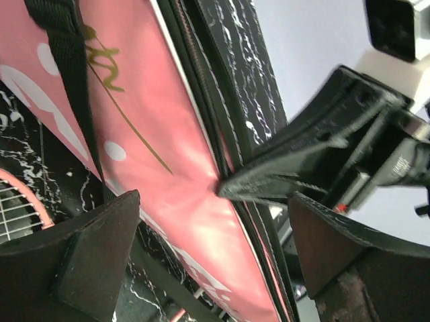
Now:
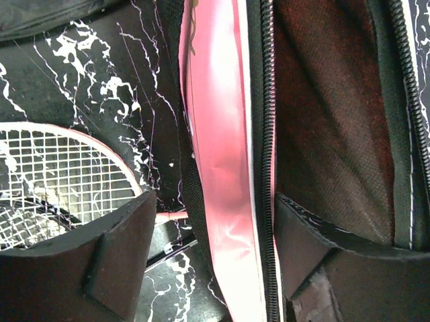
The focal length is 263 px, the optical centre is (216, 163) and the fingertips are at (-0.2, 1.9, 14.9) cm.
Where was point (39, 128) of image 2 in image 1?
out of view
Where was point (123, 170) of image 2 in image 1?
[16, 185]
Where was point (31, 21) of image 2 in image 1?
out of view
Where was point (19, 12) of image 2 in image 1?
out of view
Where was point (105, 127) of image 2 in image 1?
out of view
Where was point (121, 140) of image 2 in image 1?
[4, 155]
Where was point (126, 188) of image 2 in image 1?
[23, 205]
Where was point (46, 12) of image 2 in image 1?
out of view
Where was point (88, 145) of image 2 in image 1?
out of view
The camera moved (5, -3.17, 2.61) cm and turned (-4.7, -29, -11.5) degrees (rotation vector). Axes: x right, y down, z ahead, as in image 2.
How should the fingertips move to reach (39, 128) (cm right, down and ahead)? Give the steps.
In image 1: out of view, so can't triangulate
Estimated depth ~ 24.2 cm
Right of the camera = (x - centre x) * depth / focal length = (39 - 216) * 24.2 / 263 = -16.3 cm
Down from the camera = (y - centre y) * depth / focal length = (128 - 163) * 24.2 / 263 = -3.2 cm
From the fingertips = (right, down, depth) - fingertips = (-16.3, -3.2, 24.2) - (-0.2, 1.9, 14.9) = (-16.1, -5.1, 9.3) cm
If I closed now, would that point be between the fingertips? no
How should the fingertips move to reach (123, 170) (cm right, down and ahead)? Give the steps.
In image 1: (16, 185)
Lens distortion: small
Corrected for the turn = (16, 185) rotated by (4.7, 29, 11.5) degrees = (179, 140)
Parallax in x = 179 - 123 = 56 px
Pixels from centre = 179 - 216 = -37 px
Depth = (focal length * move right - pixels from centre * move ahead) / parallax = (263 * 5 - (-37) * 2.61) / 56 = (1315 - (-96.57)) / 56 = 1411.57 / 56 = 25.2 cm
Right of the camera = (x - centre x) * depth / focal length = (123 - 216) * 25.2 / 263 = -8.9 cm
Down from the camera = (y - centre y) * depth / focal length = (170 - 163) * 25.2 / 263 = 0.7 cm
From the fingertips = (right, down, depth) - fingertips = (-8.9, 0.7, 25.2) - (-0.2, 1.9, 14.9) = (-8.7, -1.2, 10.3) cm
If I closed now, would that point be between the fingertips? no
